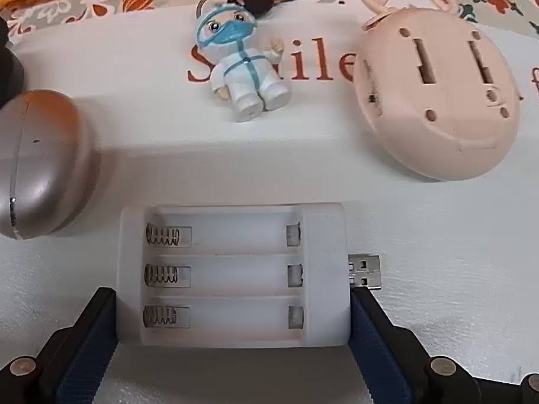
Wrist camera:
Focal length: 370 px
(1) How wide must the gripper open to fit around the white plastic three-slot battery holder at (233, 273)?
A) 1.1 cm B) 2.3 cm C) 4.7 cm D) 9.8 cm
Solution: C)
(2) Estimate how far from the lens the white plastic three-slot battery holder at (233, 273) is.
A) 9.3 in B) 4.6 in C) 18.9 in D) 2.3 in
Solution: B)
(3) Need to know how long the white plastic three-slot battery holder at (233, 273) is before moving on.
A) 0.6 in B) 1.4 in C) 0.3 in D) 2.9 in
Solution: D)
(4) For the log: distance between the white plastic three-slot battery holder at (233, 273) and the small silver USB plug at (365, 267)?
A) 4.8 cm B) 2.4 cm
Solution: A)
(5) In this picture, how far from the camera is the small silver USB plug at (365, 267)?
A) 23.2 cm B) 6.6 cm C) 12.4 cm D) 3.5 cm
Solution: C)
